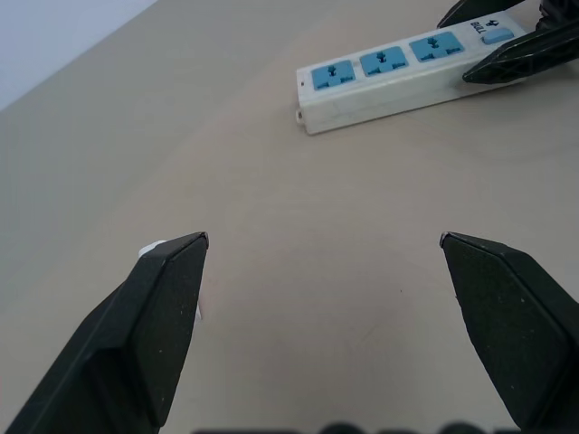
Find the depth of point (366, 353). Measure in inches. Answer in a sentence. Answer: The estimated depth of point (366, 353) from the camera is 7.2 inches.
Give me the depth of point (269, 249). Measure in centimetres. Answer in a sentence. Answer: The z-distance from the camera to point (269, 249) is 24.3 centimetres.
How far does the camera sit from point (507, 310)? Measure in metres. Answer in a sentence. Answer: The camera is separated from point (507, 310) by 0.072 metres.
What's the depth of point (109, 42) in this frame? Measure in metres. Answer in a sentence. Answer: Point (109, 42) is at a depth of 0.602 metres.
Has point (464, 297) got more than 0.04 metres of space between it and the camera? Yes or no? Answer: yes
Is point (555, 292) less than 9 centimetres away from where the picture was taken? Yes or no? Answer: yes
